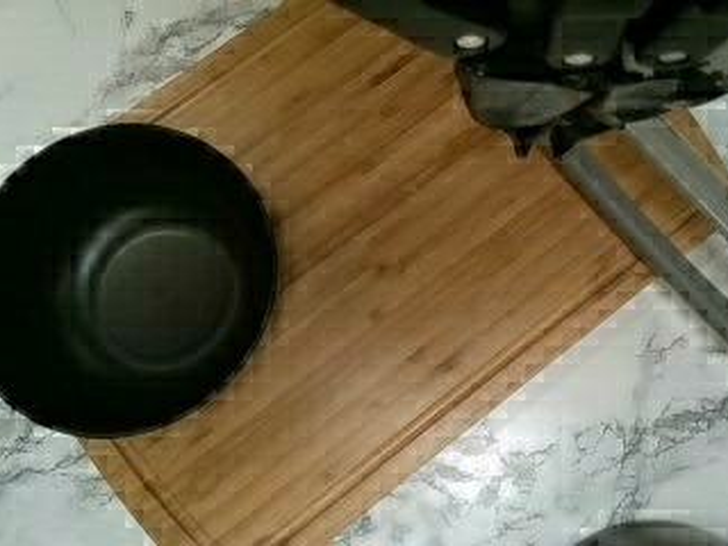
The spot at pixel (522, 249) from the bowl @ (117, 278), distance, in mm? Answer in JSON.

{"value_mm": 252}

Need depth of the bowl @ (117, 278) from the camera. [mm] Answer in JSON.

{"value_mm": 450}

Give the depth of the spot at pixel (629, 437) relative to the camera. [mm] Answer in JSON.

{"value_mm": 417}

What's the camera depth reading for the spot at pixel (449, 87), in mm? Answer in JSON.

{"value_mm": 453}

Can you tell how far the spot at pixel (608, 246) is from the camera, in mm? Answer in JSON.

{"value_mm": 423}

